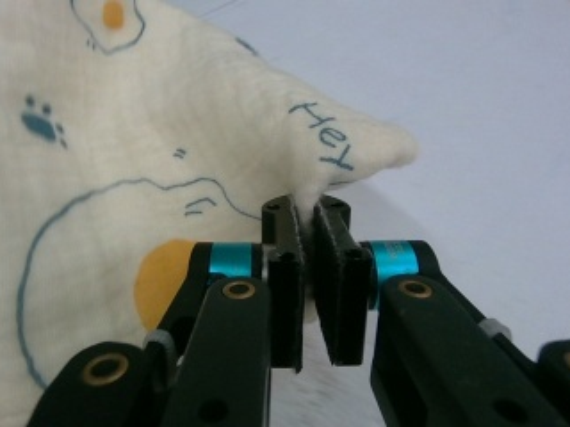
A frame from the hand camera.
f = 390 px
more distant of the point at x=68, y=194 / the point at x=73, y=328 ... The point at x=68, y=194.
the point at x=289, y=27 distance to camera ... 0.24 m.
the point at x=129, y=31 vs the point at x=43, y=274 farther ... The point at x=129, y=31.
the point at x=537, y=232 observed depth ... 0.18 m.
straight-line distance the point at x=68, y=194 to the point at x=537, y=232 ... 0.21 m.
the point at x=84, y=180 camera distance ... 0.16 m.
